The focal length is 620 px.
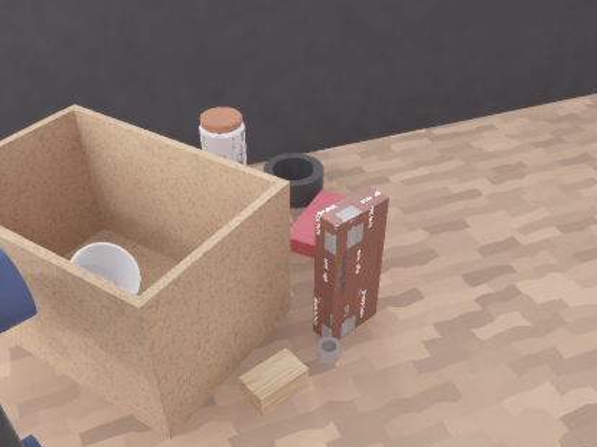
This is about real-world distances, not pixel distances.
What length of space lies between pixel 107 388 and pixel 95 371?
0.028m

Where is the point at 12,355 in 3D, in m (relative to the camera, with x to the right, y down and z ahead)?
(-0.386, 0.178, 0.820)

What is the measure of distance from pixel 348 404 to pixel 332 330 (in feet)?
0.341

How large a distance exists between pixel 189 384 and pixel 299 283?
10.85 inches

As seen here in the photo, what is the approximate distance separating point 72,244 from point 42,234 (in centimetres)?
6.6

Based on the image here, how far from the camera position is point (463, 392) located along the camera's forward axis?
770mm

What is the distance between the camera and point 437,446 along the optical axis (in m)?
0.708

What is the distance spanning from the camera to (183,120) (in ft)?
4.885

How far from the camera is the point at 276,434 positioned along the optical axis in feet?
2.364

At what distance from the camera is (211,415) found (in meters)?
0.742

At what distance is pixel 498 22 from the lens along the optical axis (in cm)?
167.0

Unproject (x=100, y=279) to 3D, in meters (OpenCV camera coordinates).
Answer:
(-0.199, 0.056, 0.616)

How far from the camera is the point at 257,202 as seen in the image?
28.43 inches

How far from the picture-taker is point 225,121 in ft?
3.399

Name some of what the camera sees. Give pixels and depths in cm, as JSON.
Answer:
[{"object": "block", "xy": [273, 381], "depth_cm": 74.5}, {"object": "nut", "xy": [329, 345], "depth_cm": 82.4}, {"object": "box", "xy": [348, 261], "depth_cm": 76.3}]
